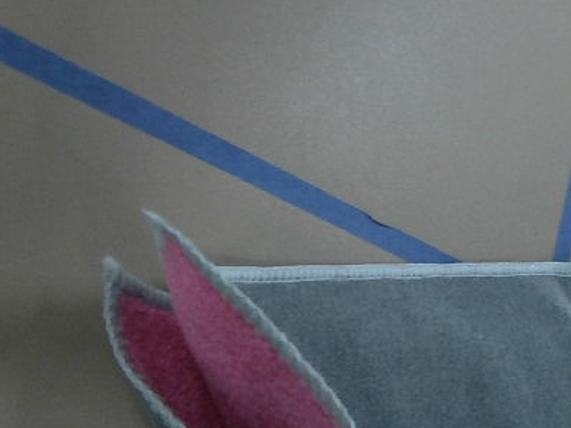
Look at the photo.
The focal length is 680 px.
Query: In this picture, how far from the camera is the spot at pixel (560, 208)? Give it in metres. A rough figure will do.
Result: roughly 0.31 m
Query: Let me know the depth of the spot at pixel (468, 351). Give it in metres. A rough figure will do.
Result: roughly 0.26 m
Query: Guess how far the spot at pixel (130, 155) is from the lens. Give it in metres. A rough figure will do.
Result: roughly 0.24 m
